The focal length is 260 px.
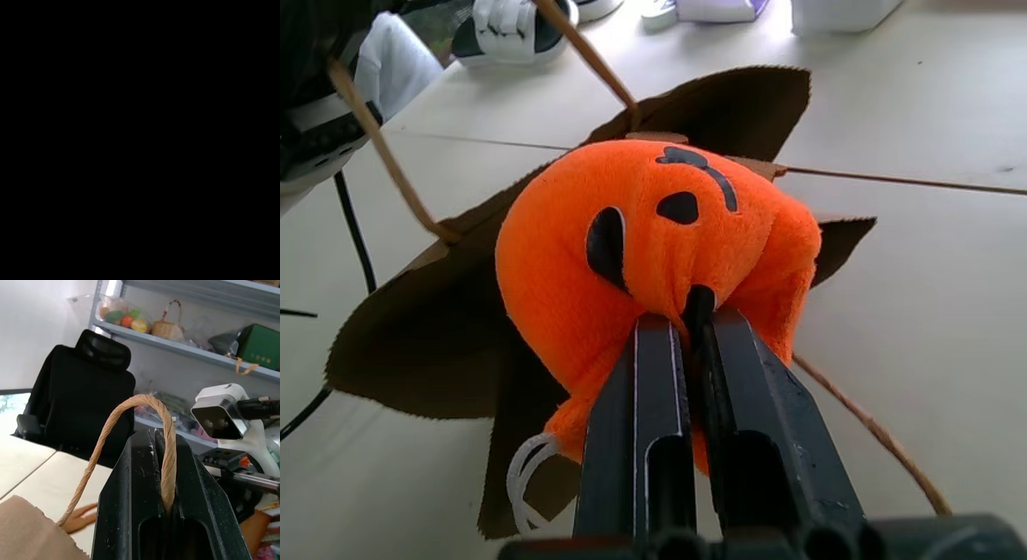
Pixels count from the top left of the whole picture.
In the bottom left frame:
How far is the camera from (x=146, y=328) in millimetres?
1377

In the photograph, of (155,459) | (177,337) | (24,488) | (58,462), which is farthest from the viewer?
(177,337)

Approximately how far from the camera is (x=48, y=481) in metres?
0.505

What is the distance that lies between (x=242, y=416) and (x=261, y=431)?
0.102 feet

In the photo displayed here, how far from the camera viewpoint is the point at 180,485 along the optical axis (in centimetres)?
6.4

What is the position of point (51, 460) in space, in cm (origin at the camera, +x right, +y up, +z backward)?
(-20.6, -9.5, -59.4)

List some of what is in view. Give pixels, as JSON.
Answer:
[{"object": "twine handle", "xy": [107, 426]}]

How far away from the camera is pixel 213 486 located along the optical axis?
69mm

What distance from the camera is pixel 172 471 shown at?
0.066m

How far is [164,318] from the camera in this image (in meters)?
1.382

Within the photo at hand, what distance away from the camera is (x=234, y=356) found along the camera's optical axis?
1339 millimetres

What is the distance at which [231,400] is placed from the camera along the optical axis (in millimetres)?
230

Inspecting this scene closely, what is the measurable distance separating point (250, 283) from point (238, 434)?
123.7 centimetres

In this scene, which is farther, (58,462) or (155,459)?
(58,462)

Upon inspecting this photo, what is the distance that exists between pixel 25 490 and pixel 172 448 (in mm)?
451

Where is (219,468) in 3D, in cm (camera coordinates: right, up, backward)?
(6.5, -4.0, -21.6)

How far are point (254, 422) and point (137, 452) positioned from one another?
0.198 metres

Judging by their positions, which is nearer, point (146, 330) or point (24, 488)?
point (24, 488)
